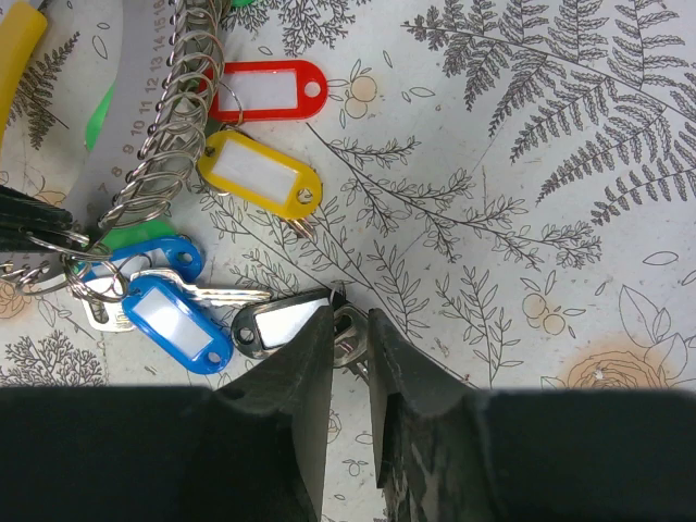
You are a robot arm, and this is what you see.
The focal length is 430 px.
Query: Keeping the key at 203,296 fixed, does the gripper need to slide rightward to come in line with it? Write 1 for yes and 0 for no.
Result: 0
Query: From the gripper, is the blue tag at 156,307 toward the right or left edge of the image?
Result: left
Query: In the frame, is the yellow handle at 23,26 to the right or to the left of the blue tag at 156,307?
Result: left
Query: To be placed on the yellow handle at 23,26, does the blue tag at 156,307 have to go down or up in the frame?
Result: up
Query: To head to the key at 203,296, should the yellow handle at 23,26 move down or up in the image?
Result: down
